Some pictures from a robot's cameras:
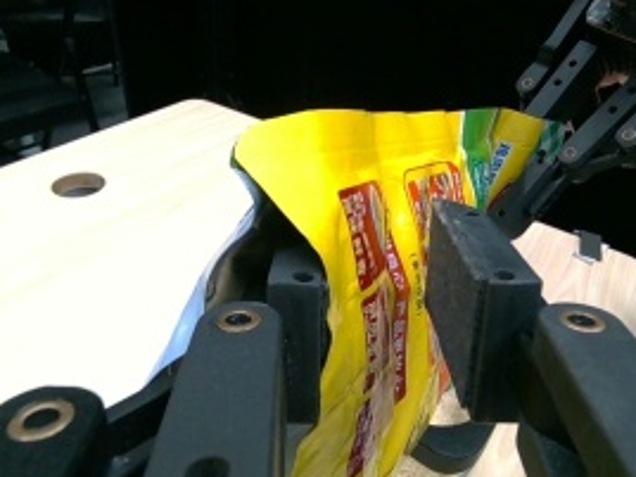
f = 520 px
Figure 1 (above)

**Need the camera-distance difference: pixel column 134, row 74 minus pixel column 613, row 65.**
~47.6 inches

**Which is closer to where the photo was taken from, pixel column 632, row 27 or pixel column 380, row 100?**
pixel column 632, row 27

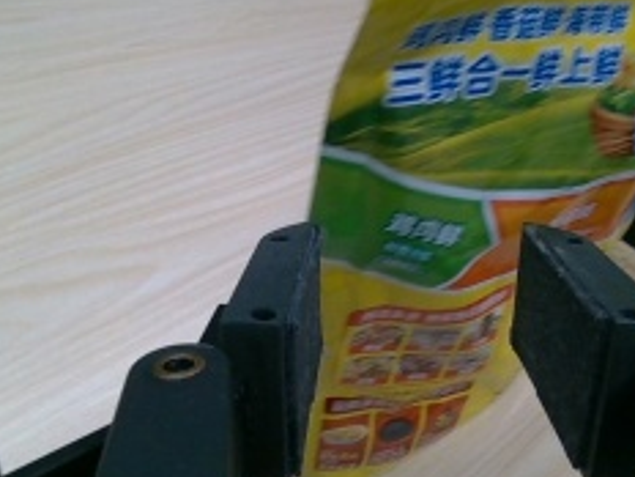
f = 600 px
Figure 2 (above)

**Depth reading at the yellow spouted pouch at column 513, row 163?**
~5.1 inches

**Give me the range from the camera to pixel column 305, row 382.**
~3.5 inches

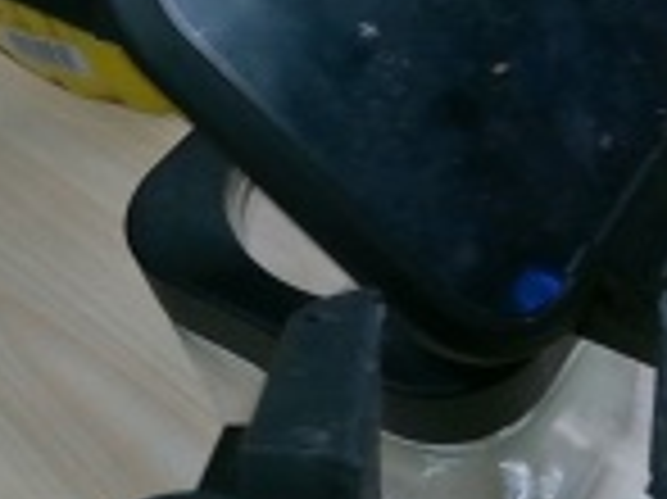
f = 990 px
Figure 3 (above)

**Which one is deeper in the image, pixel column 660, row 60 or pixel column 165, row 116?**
pixel column 165, row 116

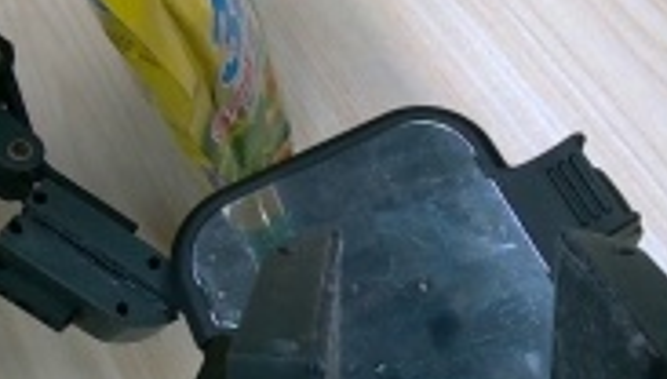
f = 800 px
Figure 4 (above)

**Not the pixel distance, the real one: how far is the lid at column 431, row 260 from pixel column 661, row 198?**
~5.1 inches

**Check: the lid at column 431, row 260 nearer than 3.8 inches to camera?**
no

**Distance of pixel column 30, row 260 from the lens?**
~6.5 inches

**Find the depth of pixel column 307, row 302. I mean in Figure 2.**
~3.7 inches

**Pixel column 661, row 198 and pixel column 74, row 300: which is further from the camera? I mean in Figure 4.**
pixel column 661, row 198

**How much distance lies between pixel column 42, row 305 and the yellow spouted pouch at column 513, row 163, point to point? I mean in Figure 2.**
~8.1 inches

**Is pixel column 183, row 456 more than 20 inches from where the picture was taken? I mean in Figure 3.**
no

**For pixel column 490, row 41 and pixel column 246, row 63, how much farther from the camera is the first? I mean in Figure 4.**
~3.5 inches

